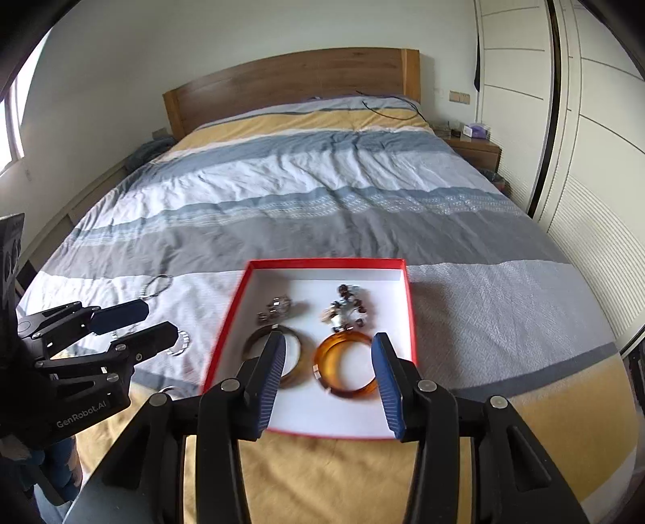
depth of the spot at <466, 312>:
27.4 cm.
the spot at <279, 329>/the spot at <245, 446> closer to camera:
The spot at <245, 446>.
camera depth of the spot at <254, 246>:
40.9 cm.
the spot at <427, 159>/the spot at <211, 101> closer to camera:
The spot at <427, 159>.
the spot at <351, 90> camera distance:
129.0 cm.
direct distance the spot at <254, 246>–the spot at <211, 101>:
166.1 cm.
